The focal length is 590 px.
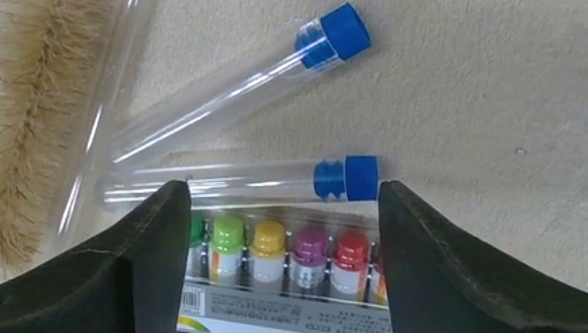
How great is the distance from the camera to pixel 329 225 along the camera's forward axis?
178 mm

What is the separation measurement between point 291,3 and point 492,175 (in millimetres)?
74

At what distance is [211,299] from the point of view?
0.596 ft

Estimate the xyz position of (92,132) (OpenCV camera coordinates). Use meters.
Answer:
(-0.060, -0.010, 0.173)

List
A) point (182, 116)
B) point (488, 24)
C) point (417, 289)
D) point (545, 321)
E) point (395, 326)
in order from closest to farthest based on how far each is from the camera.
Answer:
point (545, 321) < point (417, 289) < point (395, 326) < point (488, 24) < point (182, 116)

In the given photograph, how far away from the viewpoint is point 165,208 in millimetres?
121

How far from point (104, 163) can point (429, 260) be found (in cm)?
11.7

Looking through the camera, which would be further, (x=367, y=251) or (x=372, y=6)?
(x=367, y=251)

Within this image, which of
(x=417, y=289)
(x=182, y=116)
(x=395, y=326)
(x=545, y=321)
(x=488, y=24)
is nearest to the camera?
(x=545, y=321)

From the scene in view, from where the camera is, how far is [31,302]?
0.075 m

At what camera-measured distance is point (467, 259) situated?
95 mm

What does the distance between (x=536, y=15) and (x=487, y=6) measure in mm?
12

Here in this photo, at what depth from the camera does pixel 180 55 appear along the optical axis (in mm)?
162

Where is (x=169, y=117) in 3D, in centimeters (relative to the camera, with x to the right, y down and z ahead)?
(-3.6, -1.4, 17.1)

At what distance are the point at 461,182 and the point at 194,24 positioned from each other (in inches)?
3.44

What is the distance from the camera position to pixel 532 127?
0.159m

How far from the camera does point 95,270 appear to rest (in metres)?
0.089

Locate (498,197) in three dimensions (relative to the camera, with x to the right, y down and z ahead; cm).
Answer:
(5.9, 0.9, 16.9)

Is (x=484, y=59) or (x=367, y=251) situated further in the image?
(x=367, y=251)

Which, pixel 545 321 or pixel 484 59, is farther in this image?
pixel 484 59

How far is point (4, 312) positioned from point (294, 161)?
0.109 meters

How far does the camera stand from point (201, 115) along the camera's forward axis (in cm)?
16.9

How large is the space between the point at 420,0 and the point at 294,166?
0.058m
